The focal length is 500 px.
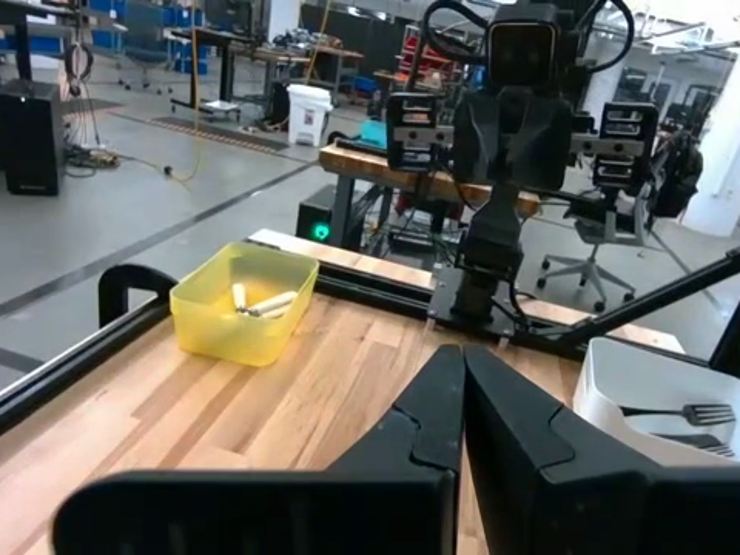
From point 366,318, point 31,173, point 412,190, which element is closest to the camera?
point 366,318

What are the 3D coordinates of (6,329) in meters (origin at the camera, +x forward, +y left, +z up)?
(2.017, 1.371, -0.197)

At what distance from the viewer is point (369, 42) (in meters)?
5.173

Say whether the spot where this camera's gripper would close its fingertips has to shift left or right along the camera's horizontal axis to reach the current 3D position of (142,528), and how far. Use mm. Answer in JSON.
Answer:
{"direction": "left", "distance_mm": 37}

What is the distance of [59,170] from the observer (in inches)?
128.71

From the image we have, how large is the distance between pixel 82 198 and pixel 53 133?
16.16 inches

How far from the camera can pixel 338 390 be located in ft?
1.829

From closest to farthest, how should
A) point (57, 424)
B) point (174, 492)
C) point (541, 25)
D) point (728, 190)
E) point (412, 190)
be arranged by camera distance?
1. point (174, 492)
2. point (541, 25)
3. point (57, 424)
4. point (412, 190)
5. point (728, 190)

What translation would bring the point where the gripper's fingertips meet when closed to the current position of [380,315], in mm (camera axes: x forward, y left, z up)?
(621, 5, -35)

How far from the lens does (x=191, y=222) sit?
3.239 m

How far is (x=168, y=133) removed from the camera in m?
5.139

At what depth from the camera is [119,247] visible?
110.23 inches

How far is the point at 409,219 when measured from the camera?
3.044 meters

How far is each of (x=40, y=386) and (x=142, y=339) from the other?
12.2 centimetres

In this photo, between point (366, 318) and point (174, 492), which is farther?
point (366, 318)

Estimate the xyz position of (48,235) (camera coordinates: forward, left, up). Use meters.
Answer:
(2.802, 1.694, 0.224)

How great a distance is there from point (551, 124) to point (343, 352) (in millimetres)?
393

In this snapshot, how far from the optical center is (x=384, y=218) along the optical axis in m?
2.807

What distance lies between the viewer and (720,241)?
456.0cm

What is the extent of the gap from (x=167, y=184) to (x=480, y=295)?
3593 mm

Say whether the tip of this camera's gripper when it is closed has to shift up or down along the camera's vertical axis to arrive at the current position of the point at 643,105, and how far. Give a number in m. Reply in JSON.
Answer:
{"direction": "up", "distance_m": 0.136}

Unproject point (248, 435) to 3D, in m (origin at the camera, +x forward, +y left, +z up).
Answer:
(0.477, 0.112, -0.148)

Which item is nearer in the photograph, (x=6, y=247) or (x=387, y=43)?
(x=6, y=247)

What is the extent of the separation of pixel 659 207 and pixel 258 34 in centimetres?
435.1

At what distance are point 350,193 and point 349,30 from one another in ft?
12.907

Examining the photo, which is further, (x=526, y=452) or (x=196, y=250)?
(x=196, y=250)

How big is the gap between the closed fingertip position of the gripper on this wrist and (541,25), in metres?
0.313
